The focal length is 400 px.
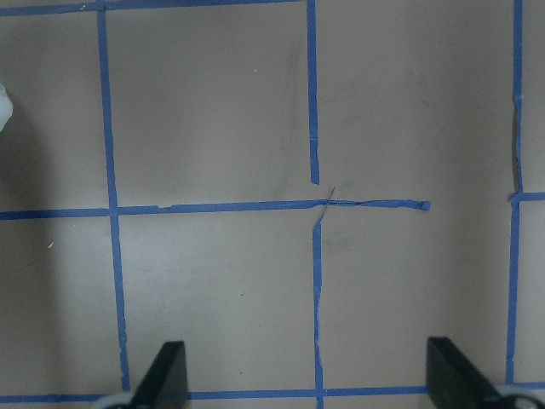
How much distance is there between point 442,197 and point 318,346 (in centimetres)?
24.0

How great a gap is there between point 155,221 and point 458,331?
0.401m

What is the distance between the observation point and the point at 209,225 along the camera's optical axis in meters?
0.483

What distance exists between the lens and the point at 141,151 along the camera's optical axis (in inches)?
18.65

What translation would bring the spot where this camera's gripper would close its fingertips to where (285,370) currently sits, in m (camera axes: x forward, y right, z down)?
(0.342, 0.003, 0.151)

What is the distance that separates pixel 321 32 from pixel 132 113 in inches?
9.49

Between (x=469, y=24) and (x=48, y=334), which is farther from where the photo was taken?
(x=48, y=334)

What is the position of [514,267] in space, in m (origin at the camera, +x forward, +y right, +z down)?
(0.485, 0.297, 0.075)

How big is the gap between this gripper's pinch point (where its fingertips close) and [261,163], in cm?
33.4

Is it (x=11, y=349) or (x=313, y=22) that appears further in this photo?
(x=11, y=349)

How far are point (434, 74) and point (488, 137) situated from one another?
9.9cm

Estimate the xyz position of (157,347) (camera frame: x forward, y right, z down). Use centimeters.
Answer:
(50.1, -14.7, 17.9)

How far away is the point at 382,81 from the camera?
0.463 m

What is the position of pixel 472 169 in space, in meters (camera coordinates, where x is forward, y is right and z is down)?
(0.473, 0.238, -0.044)

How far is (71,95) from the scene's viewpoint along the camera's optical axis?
1.533ft

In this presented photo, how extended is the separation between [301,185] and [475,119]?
8.65 inches

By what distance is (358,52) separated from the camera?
0.459m

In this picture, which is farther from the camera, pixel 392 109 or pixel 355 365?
pixel 355 365

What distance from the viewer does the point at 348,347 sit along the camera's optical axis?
499 mm

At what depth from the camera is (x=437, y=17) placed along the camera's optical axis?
45.4cm

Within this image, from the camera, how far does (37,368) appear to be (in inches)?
19.90

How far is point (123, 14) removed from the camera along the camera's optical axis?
0.457m

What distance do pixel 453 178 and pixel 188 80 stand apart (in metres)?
0.336

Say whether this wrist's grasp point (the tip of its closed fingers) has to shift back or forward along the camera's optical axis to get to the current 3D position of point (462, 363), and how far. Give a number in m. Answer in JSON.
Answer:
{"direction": "back", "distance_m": 0.038}

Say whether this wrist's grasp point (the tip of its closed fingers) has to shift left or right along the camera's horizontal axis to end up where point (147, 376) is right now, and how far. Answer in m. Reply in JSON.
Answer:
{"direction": "left", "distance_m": 0.050}
